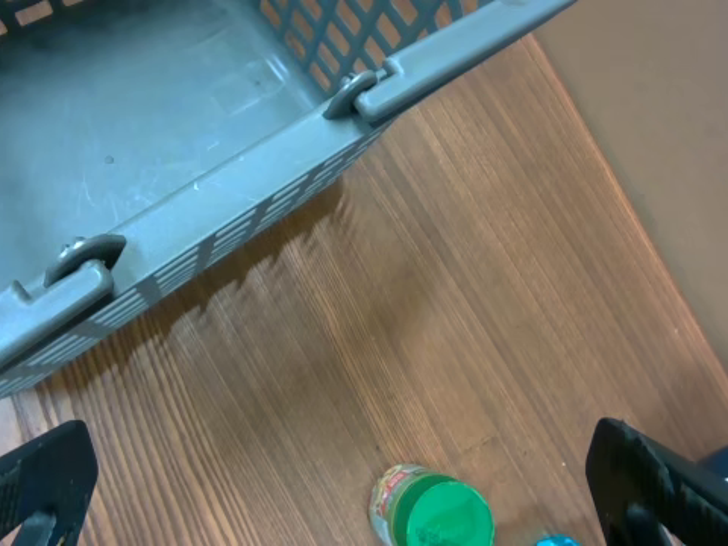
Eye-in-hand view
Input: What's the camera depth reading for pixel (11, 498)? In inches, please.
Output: The camera sees pixel (11, 498) at a depth of 2.8 inches.
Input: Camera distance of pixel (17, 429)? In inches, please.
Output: Pixel (17, 429) has a depth from the camera of 13.4 inches.
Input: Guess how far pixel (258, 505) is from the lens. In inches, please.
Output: The distance from the camera to pixel (258, 505) is 14.9 inches.
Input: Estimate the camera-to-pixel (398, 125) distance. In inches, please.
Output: The estimated depth of pixel (398, 125) from the camera is 19.6 inches.
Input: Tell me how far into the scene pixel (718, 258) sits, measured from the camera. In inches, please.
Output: From where the picture was taken, pixel (718, 258) is about 20.4 inches away.
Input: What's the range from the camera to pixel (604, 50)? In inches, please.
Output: The estimated depth of pixel (604, 50) from the camera is 20.8 inches.
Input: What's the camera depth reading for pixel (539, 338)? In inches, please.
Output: Pixel (539, 338) sits 19.3 inches from the camera.
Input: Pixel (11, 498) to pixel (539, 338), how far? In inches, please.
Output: Measured in 3D, the distance from pixel (11, 498) to pixel (539, 338) is 18.8 inches.
